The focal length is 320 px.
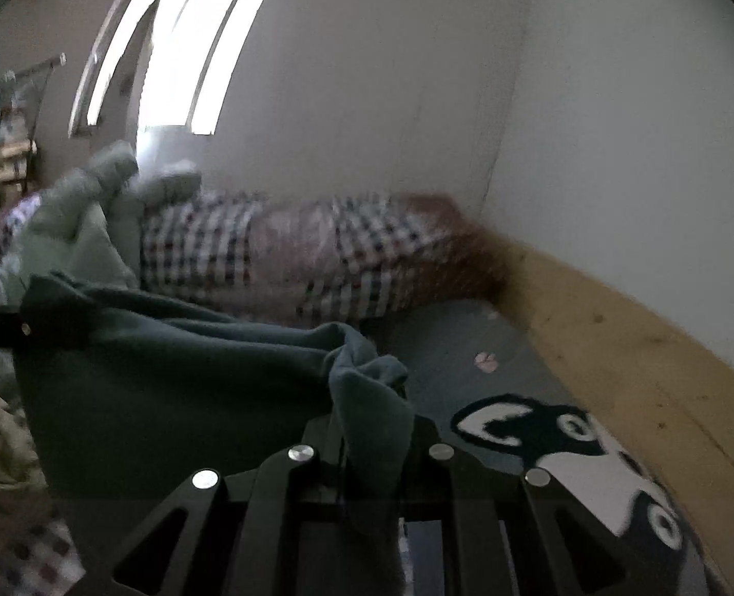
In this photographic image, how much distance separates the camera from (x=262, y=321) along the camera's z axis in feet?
2.65

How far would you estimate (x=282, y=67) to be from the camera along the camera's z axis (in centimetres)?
98.2

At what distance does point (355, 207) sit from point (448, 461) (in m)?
0.91

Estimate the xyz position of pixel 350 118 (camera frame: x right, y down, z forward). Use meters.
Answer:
(-0.064, -0.698, 1.087)

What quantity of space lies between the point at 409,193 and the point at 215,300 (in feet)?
2.73

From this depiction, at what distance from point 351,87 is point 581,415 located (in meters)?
1.27

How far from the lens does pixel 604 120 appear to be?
561 mm

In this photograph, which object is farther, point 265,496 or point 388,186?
point 388,186

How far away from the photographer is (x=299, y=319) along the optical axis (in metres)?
0.83

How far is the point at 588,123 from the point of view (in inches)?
24.63

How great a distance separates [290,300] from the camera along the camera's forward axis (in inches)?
31.28

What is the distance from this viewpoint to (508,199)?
1.04 metres

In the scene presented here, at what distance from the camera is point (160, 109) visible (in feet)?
3.45

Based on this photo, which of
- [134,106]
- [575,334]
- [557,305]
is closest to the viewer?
[575,334]

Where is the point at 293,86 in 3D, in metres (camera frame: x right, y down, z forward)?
(-0.290, -0.836, 1.018)

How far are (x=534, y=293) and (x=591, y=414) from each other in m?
0.37

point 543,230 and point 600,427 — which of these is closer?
point 600,427
